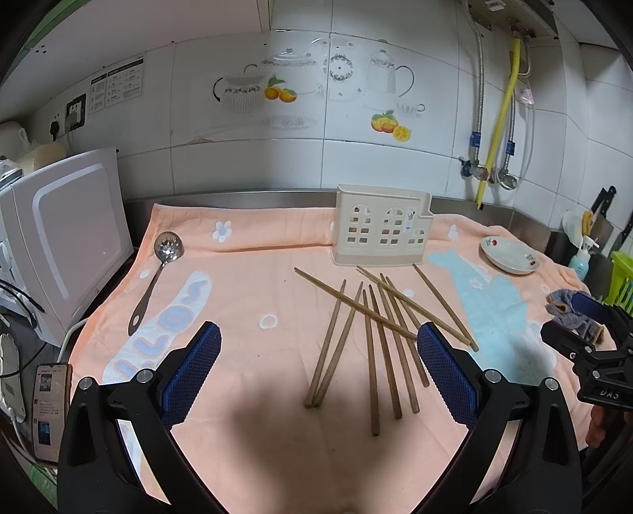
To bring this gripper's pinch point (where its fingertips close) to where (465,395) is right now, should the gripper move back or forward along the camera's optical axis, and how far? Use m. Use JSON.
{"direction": "back", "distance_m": 0.071}

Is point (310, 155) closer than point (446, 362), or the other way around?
point (446, 362)

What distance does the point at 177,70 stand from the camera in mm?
330

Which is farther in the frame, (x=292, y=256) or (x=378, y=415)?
(x=292, y=256)

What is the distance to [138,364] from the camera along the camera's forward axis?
0.22 metres

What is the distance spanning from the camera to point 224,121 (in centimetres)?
41.3

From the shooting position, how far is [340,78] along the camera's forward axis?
0.40 m

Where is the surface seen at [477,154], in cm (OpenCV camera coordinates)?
(40.3, -25.7, 48.5)

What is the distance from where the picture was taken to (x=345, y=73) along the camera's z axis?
39.8 centimetres

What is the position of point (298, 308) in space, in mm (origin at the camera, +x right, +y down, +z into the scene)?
(-29, 77, 346)

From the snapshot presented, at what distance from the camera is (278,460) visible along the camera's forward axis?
6.17 inches

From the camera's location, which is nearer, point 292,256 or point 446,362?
point 446,362

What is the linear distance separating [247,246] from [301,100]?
32.0cm

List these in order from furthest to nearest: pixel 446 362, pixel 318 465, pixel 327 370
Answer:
pixel 327 370 > pixel 318 465 > pixel 446 362

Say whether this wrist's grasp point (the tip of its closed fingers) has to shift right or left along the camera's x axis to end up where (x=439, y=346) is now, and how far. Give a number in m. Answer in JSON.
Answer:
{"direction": "right", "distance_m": 0.049}

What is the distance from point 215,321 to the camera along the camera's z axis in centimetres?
30.9

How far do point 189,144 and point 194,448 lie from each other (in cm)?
51.6

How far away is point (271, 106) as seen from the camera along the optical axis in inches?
16.37

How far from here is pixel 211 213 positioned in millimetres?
469

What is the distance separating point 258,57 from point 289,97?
11.5 cm

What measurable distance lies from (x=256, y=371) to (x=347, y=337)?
0.404ft

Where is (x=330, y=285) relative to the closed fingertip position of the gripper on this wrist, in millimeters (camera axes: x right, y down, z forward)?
(19, 15, 273)

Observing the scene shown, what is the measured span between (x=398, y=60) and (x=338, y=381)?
2.001 ft

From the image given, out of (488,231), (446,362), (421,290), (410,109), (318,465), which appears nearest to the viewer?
(446,362)

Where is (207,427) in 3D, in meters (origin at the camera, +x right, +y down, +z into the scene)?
(-0.108, 0.166, 0.175)

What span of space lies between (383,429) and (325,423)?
0.189 ft

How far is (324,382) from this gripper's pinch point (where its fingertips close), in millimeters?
151
